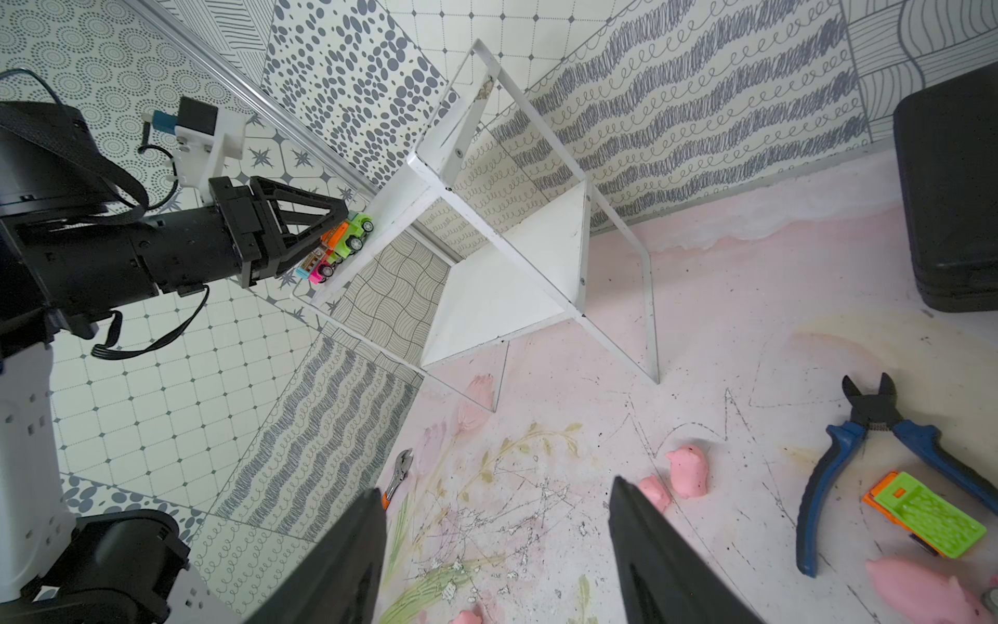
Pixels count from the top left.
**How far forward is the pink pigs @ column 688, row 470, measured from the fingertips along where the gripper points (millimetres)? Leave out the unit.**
166

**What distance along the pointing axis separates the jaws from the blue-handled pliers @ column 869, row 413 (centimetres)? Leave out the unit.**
14.2

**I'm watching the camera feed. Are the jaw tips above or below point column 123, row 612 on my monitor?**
above

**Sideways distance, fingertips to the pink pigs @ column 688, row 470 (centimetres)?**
right by 18.0

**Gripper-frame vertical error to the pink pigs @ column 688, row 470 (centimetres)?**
down by 18.6

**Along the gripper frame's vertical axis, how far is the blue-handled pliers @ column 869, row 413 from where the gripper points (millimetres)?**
down by 98

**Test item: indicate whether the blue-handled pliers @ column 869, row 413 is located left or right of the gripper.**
right

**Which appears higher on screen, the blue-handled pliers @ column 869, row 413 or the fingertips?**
the blue-handled pliers @ column 869, row 413

